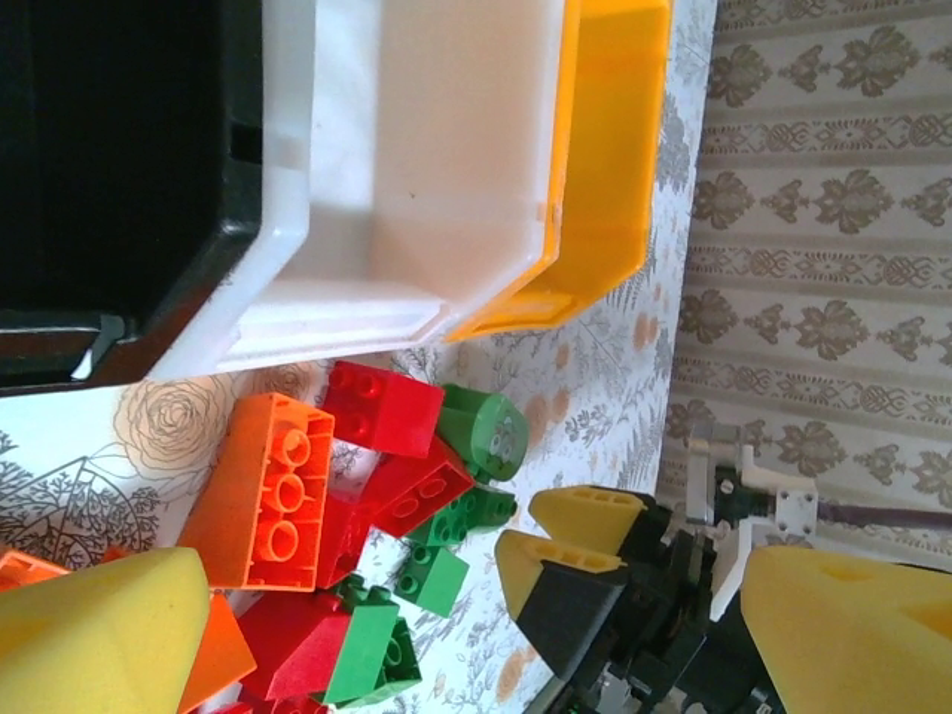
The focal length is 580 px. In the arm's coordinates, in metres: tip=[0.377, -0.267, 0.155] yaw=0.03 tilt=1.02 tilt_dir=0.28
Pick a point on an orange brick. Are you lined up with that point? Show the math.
Orange brick: pixel (268, 491)
Going straight down, the gripper lands at: (87, 423)
Offset right in the picture ≈ 0.040 m
Offset up in the picture ≈ -0.032 m
Picture right, in the arm's axes = (cos(yaw), sin(yaw)) = (cos(0.03), sin(0.03)) = (1.000, 0.030)
Picture up, in the arm's axes = (-sin(yaw), cos(yaw)) = (-0.030, 1.000)
Move = offset right × picture right + offset up × picture up = 0.040 × (1.000, 0.030) + (-0.032) × (-0.030, 1.000) = (0.041, -0.031) m
Target = tip + move = (0.377, -0.267) + (0.041, -0.031) = (0.418, -0.298) m
Distance to move = √(0.041² + (-0.031)²) = 0.051 m
Lined up (within 0.02 m)? 0.051 ≥ 0.02, so no
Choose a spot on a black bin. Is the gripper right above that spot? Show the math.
Black bin: pixel (119, 148)
Going straight down, the gripper lands at: (87, 423)
Offset right in the picture ≈ 0.000 m
Offset up in the picture ≈ 0.073 m
Picture right, in the arm's axes = (cos(yaw), sin(yaw)) = (cos(0.03), sin(0.03)) = (1.000, 0.030)
Picture up, in the arm's axes = (-sin(yaw), cos(yaw)) = (-0.030, 1.000)
Move = offset right × picture right + offset up × picture up = 0.000 × (1.000, 0.030) + 0.073 × (-0.030, 1.000) = (-0.002, 0.073) m
Target = tip + move = (0.377, -0.267) + (-0.002, 0.073) = (0.375, -0.194) m
Distance to move = √((-0.002)² + 0.073²) = 0.073 m
Lined up (within 0.02 m)? 0.073 ≥ 0.02, so no
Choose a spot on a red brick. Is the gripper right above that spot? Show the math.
Red brick: pixel (384, 409)
Going straight down, the gripper lands at: (87, 423)
Offset right in the picture ≈ 0.091 m
Offset up in the picture ≈ -0.017 m (measured parallel to the ground, though from here the point appears above the landing spot)
Picture right, in the arm's axes = (cos(yaw), sin(yaw)) = (cos(0.03), sin(0.03)) = (1.000, 0.030)
Picture up, in the arm's axes = (-sin(yaw), cos(yaw)) = (-0.030, 1.000)
Move = offset right × picture right + offset up × picture up = 0.091 × (1.000, 0.030) + (-0.017) × (-0.030, 1.000) = (0.092, -0.014) m
Target = tip + move = (0.377, -0.267) + (0.092, -0.014) = (0.469, -0.281) m
Distance to move = √(0.092² + (-0.014)²) = 0.093 m
Lined up (within 0.02 m)? 0.093 ≥ 0.02, so no
